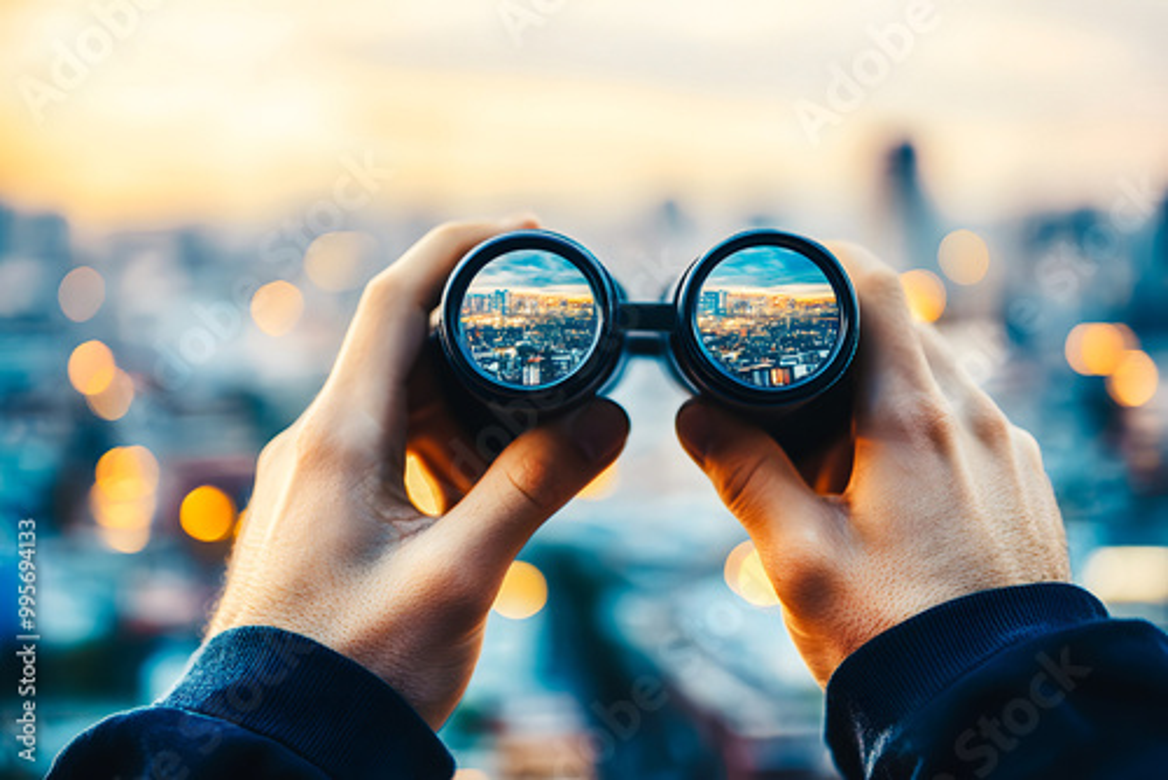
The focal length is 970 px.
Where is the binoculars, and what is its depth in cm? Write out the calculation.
Pixel: (701, 332)
Edge pixels: (435, 332), (856, 332)
Size in pixels = 856 - 435 = 421 px
Actual size ~ 13.5 cm
Distance from the camera = focal length * actual size / size in pixels = 970 * 13.5 / 421 = 31.1 cm
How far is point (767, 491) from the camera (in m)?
0.30
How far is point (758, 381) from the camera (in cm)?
31.0
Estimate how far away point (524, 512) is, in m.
0.30
